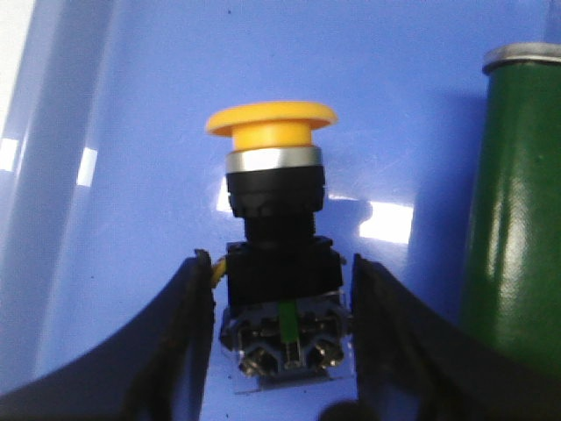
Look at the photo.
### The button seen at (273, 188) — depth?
11.3cm

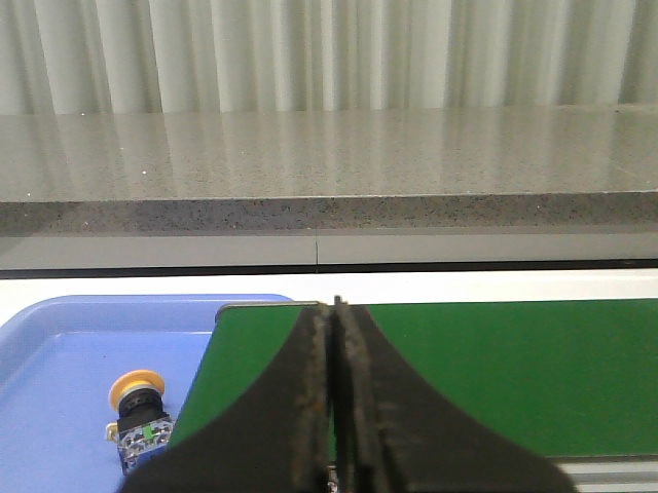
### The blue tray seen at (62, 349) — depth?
46.6cm

